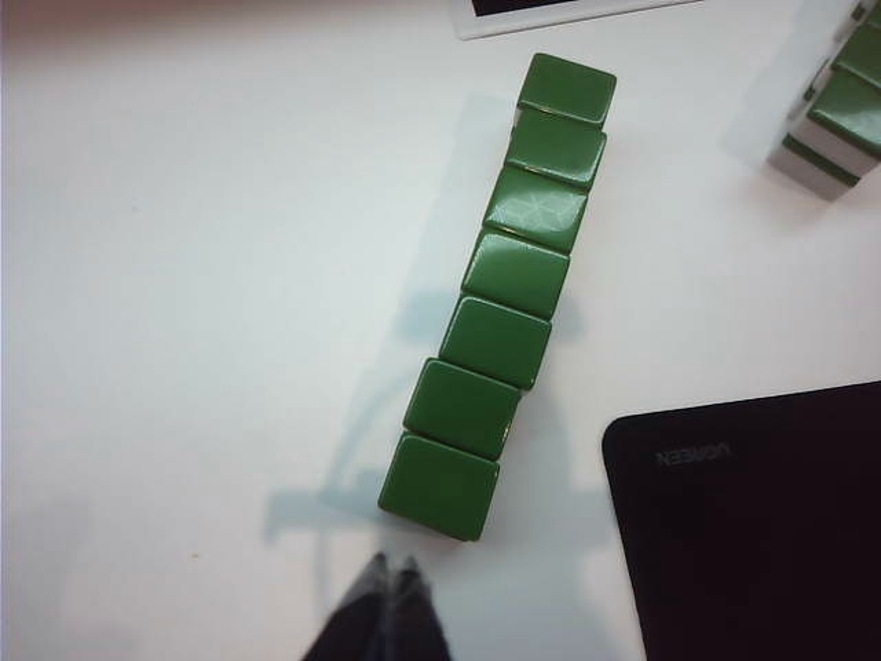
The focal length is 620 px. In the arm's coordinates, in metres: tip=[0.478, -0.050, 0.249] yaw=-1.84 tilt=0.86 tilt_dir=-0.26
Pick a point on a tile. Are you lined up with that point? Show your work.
Tile: pixel (438, 485)
Spot straight below the gripper: (433, 568)
Error right in the image ≈ 0.003 m
Error up in the image ≈ 0.032 m
Image right, in the arm's axes = (cos(yaw), sin(yaw)) = (cos(-1.84), sin(-1.84)) = (-0.266, -0.964)
Image up, in the arm's axes = (-sin(yaw), cos(yaw)) = (0.964, -0.266)
Move = error right × image right + error up × image up = 0.003 × (-0.266, -0.964) + 0.032 × (0.964, -0.266) = (0.030, -0.011) m
Target = tip + move = (0.478, -0.050) + (0.030, -0.011) = (0.508, -0.061) m
Length of the move = √(0.030² + (-0.011)²) = 0.032 m
Lined up (within 0.02 m)? 0.032 ≥ 0.02, so no
